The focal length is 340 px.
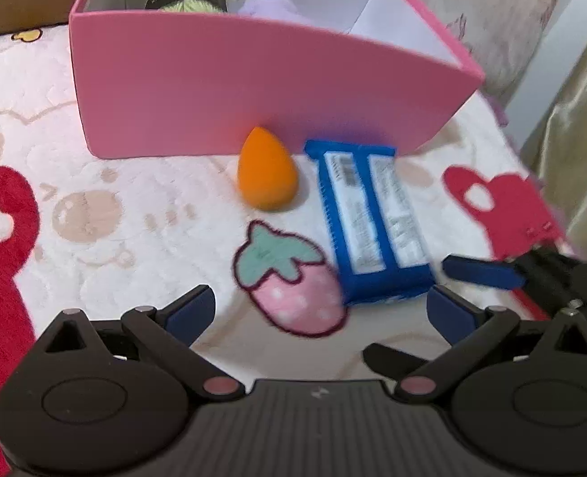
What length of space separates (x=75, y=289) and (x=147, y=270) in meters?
0.047

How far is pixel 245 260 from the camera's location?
0.670ft

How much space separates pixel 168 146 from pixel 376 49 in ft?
0.480

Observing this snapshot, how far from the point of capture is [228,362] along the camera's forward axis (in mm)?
172

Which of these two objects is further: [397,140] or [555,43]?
[555,43]

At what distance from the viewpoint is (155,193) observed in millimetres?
204

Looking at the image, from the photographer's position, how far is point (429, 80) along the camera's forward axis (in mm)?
204

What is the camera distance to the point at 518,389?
52 millimetres

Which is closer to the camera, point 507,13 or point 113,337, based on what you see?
point 113,337

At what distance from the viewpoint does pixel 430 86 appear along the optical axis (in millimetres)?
210

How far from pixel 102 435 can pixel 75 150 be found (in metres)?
0.213

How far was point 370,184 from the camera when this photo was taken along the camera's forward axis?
239 millimetres

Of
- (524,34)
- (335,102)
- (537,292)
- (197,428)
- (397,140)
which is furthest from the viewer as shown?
(524,34)

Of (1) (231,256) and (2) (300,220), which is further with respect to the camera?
(2) (300,220)

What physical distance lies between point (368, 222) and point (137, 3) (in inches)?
12.51

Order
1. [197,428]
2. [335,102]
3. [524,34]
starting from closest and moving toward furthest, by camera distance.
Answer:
[197,428]
[335,102]
[524,34]

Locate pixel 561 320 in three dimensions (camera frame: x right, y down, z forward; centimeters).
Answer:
(7.8, 2.7, 7.4)

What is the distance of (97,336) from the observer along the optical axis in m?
0.075

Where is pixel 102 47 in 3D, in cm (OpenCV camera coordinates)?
(-9.5, -8.9, 12.4)

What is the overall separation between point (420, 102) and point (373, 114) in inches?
1.55

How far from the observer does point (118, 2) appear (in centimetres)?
21.4

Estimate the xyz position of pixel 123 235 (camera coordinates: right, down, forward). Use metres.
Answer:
(-0.103, 0.000, 0.185)

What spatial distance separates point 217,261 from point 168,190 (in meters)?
0.058
